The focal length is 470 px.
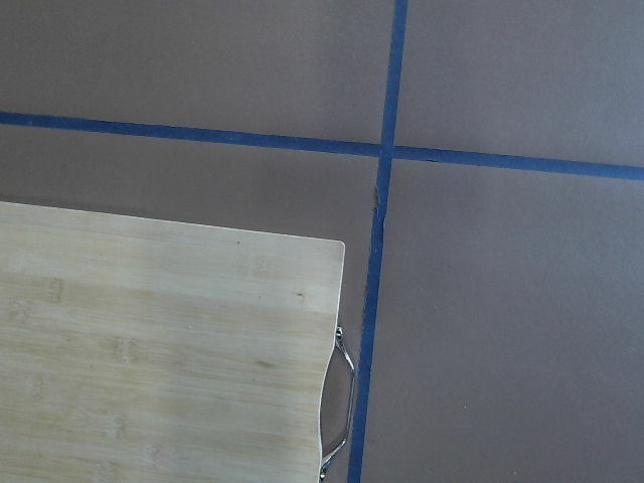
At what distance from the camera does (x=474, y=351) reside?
1.190ft

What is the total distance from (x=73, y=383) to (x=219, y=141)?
0.221m

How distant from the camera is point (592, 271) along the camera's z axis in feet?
1.187

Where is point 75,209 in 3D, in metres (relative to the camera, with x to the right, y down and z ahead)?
(-0.200, -0.024, 0.376)

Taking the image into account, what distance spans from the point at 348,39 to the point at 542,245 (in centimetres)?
22.4

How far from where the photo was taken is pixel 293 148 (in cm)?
37.3

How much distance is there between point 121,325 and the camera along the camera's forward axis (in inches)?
14.16

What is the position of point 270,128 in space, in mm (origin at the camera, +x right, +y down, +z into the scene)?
(-43, -90, 374)

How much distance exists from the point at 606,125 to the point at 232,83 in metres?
0.298

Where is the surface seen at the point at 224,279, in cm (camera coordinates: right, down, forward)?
(-7.6, 3.0, 35.9)

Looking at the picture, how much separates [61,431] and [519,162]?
0.414 meters

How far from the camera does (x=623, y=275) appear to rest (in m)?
0.361

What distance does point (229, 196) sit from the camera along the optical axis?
373mm

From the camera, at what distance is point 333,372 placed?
0.363 m

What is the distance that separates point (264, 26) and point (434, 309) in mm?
265

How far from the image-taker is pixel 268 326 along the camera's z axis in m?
0.357

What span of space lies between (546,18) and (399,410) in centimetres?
33.1

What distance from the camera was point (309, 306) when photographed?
14.05 inches
